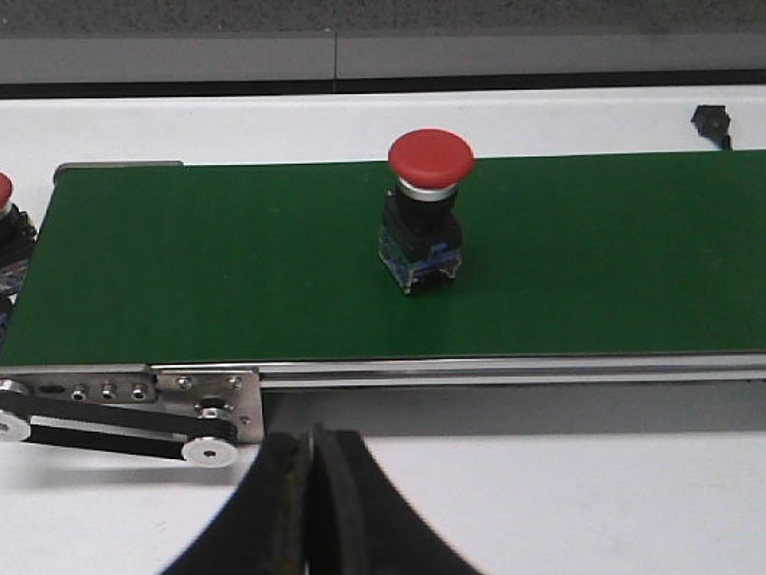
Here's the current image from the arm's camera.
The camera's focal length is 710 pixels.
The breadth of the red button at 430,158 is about 1.5 inches.
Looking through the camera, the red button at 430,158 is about 12.4 inches away.
